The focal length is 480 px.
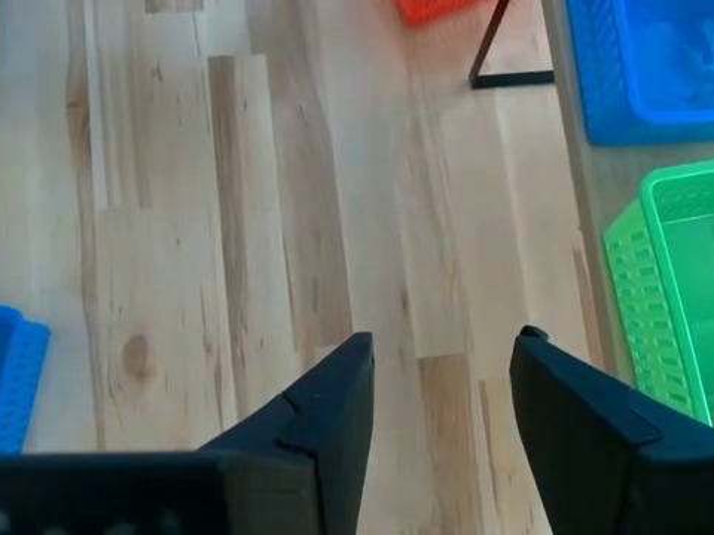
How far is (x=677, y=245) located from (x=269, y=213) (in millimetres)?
268

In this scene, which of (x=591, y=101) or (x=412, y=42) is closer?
(x=591, y=101)

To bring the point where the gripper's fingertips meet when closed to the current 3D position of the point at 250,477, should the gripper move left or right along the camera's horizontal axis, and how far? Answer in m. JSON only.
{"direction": "left", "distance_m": 0.028}

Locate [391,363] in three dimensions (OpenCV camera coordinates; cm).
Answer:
(2.7, 7.1, 35.8)

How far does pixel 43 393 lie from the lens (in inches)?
13.70

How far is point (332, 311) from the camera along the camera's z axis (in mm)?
362

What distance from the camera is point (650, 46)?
0.239 meters

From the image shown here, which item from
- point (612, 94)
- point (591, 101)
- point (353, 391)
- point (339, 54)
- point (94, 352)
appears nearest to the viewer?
point (353, 391)

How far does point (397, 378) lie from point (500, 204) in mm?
158

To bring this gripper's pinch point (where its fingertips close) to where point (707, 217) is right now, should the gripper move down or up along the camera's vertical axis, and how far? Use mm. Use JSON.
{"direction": "up", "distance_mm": 44}

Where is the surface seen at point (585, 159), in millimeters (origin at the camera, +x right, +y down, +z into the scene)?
(111, -53, 226)

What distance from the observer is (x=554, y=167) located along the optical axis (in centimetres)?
38.2

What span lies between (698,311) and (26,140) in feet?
1.470

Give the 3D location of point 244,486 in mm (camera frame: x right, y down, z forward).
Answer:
(-8, 16, 37)

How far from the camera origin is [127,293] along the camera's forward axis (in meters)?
0.359

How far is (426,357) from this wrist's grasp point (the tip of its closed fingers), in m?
0.259

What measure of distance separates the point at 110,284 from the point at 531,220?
32.0 cm

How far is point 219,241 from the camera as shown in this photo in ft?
1.201

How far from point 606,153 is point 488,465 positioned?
24.0cm

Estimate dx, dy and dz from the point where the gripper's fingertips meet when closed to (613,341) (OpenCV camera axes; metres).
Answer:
(0.100, 0.015, 0.108)

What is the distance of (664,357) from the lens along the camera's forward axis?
0.593ft

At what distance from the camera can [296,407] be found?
69 millimetres

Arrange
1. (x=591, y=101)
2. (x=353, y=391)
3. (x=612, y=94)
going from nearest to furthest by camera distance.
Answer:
(x=353, y=391) < (x=612, y=94) < (x=591, y=101)

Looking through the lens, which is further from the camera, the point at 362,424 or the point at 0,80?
the point at 0,80

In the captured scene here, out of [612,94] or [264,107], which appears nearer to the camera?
[612,94]

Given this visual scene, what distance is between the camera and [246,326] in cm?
35.9

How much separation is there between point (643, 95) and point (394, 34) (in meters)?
0.220
